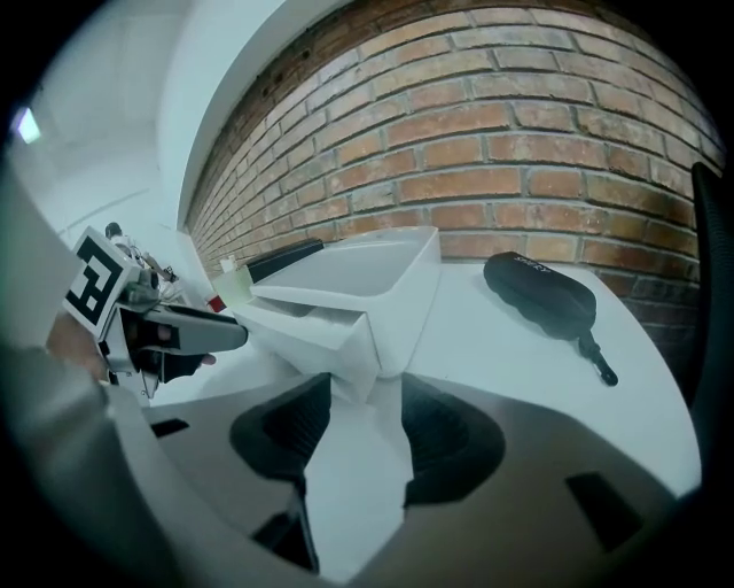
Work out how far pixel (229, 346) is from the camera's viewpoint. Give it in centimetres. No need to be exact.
14 centimetres
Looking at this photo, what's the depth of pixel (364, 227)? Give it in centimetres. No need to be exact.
41 centimetres
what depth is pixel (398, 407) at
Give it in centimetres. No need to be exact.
12 centimetres
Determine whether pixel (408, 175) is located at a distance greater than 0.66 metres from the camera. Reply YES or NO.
NO
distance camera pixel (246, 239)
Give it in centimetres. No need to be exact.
74 centimetres
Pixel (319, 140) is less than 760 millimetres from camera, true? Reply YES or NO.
YES
